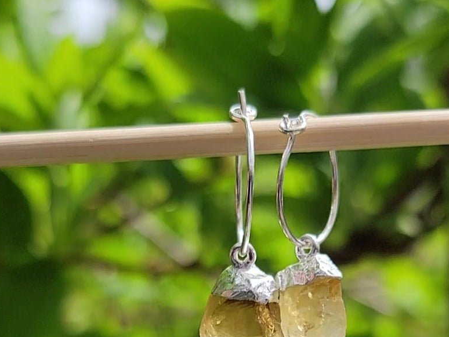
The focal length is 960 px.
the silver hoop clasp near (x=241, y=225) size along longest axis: 2.0 cm
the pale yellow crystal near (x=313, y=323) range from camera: 12.3 cm
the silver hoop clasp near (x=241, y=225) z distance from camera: 12.3 cm
